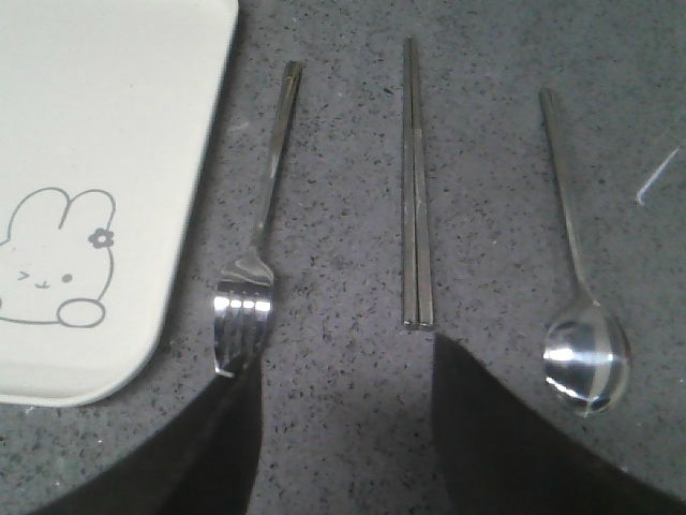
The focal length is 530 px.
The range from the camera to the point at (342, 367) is 22.8 cm.
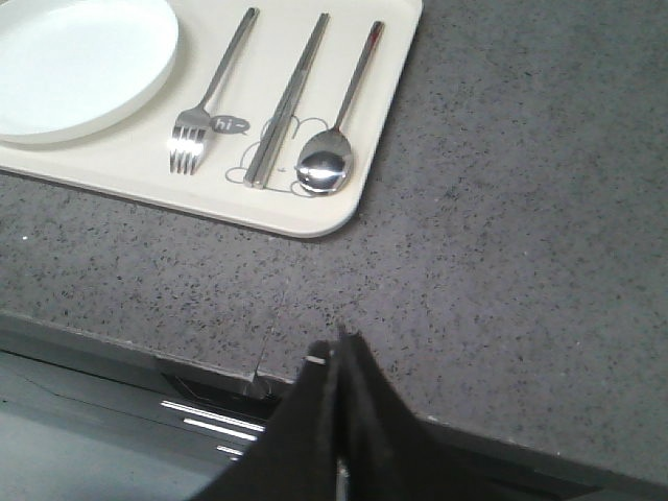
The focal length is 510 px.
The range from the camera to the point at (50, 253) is 33.1 cm.
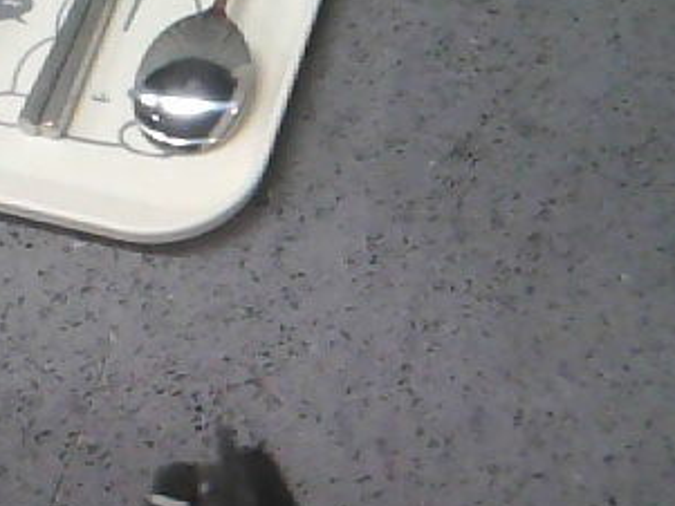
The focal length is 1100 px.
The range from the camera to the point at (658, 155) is 34.8 cm.
